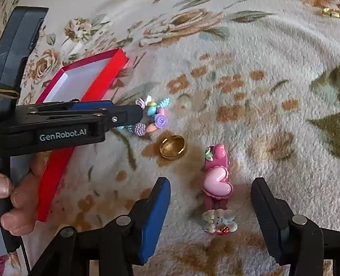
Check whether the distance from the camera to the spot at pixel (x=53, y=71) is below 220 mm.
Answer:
no
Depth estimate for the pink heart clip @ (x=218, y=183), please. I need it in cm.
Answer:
approximately 11.7 cm
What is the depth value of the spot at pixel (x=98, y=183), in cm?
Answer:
approximately 18.4 cm
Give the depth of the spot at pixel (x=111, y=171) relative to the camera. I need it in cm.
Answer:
approximately 18.5 cm
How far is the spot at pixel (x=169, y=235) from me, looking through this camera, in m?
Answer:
approximately 0.119 m
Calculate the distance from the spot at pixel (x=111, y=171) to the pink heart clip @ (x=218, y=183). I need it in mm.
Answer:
approximately 109 mm
